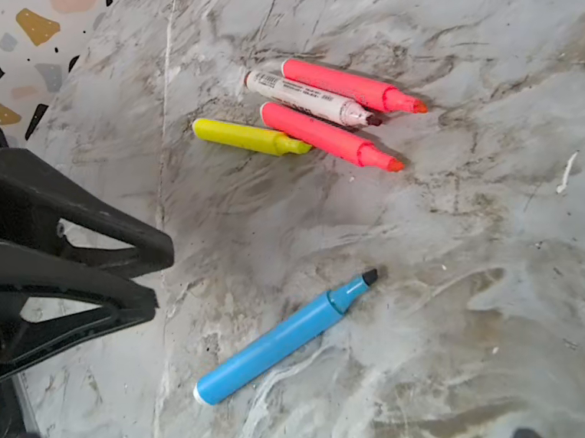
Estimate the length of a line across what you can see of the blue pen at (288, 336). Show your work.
Physical span ≈ 11.8 cm
Edges: (201, 398), (377, 274)
Apparent span = sqrt((377 - 201)^2 + (398 - 274)^2) = 215 px
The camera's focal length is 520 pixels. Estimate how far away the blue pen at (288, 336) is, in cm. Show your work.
Distance from the camera = focal length * physical span / apparent span = 520 * 11.8 / 215 = 28.5 cm
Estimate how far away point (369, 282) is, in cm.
25.8
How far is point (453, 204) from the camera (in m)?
0.25
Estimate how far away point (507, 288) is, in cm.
21.7
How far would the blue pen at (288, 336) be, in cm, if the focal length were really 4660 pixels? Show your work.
Distance from the camera = focal length * physical span / apparent span = 4660 * 11.8 / 215 = 255.8 cm
